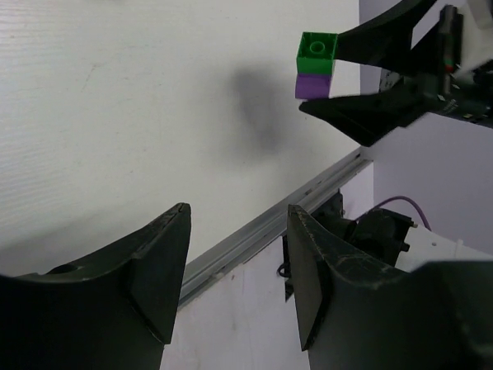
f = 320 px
The distance from the gripper fingertips to the green brick near [315, 59] is what?
(A) 19.0cm (B) 9.3cm (C) 38.5cm
A
So if I just push forward from here, do I pass within 4cm of the purple brick near [311, 85]?
(A) No (B) Yes
A
Tell me the along-axis distance from the gripper's tips to the purple brick near [311, 85].
(A) 4.0cm (B) 17.2cm (C) 10.6cm (D) 6.5cm
B
